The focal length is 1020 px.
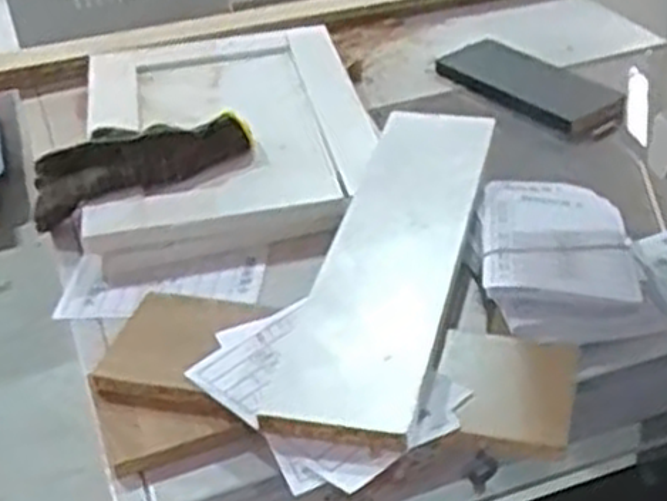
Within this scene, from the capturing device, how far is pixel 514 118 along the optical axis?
3.126 ft

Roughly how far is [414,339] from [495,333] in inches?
2.38

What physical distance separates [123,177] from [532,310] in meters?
0.357

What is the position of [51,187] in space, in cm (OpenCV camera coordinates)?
(-22.5, -5.0, 83.4)

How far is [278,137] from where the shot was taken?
35.95 inches

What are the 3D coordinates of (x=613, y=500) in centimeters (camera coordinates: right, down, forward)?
(19.9, 17.7, 71.1)

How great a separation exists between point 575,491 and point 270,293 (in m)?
0.263

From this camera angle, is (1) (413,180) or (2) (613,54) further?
(2) (613,54)

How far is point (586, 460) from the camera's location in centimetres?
68.9

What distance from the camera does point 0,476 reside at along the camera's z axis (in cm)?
204.5

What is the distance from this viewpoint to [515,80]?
100.9 cm

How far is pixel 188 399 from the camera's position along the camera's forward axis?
63.7cm

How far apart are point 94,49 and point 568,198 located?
1.859ft

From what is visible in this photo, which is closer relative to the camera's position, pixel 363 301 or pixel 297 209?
pixel 363 301

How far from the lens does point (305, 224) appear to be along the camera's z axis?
805mm

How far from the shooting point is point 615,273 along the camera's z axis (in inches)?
27.23

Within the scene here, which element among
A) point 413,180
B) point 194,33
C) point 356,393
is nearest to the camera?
point 356,393

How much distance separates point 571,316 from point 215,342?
0.234m

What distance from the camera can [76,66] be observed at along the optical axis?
108.5 cm

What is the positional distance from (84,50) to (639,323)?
0.687m

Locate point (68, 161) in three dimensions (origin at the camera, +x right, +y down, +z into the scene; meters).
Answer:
(-0.215, -0.072, 0.847)

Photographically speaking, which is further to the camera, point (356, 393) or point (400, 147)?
point (400, 147)

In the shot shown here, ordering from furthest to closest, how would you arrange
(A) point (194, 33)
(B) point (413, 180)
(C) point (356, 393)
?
(A) point (194, 33) > (B) point (413, 180) > (C) point (356, 393)
